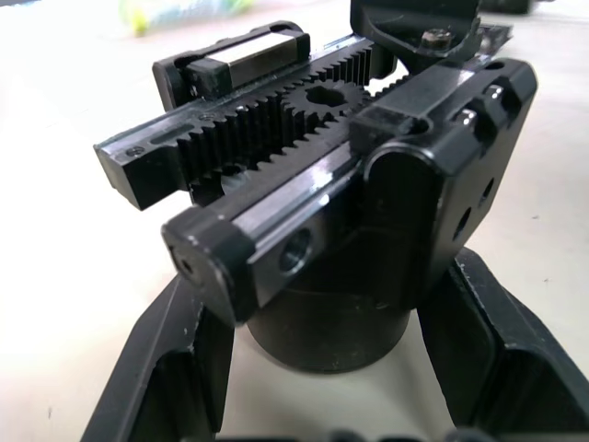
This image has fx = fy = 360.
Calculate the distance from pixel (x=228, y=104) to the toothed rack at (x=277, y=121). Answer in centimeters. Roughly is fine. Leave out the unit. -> 1
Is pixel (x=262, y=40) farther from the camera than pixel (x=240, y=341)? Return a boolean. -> False
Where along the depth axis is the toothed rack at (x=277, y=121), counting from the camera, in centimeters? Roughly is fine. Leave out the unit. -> 7
